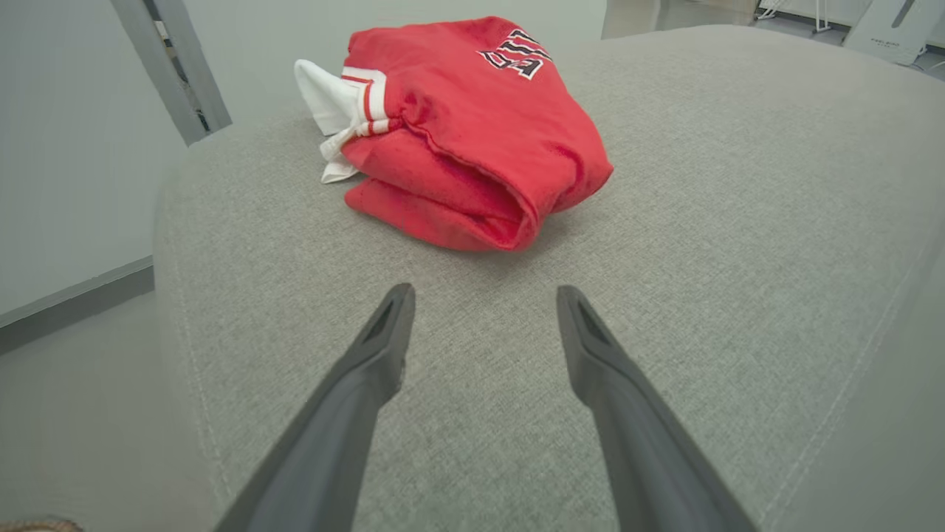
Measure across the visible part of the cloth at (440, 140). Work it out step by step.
Real span ≈ 16.7 cm
Edge pixels: (325, 170), (578, 105)
Span in the image = sqrt((578 - 325)^2 + (170 - 105)^2) = 261 px
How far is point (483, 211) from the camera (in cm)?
16.1
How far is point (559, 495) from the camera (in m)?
0.117
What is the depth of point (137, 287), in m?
0.639
